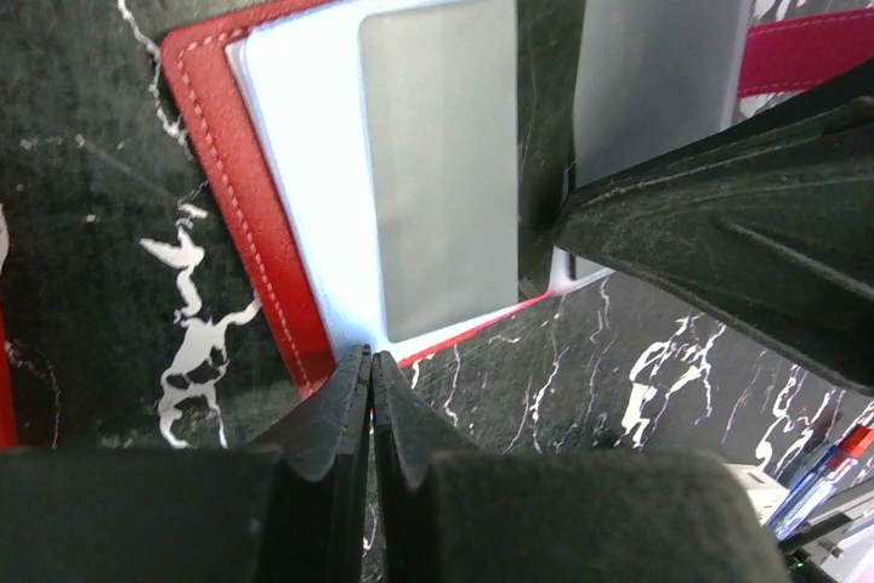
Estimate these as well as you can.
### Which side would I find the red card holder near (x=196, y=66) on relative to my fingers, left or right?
left

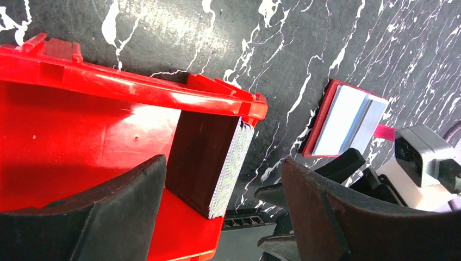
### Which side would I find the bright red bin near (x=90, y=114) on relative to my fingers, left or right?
left

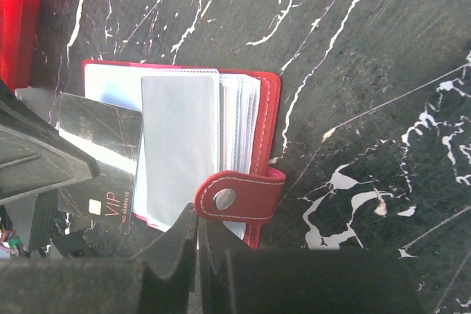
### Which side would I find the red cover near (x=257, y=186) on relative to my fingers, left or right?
right

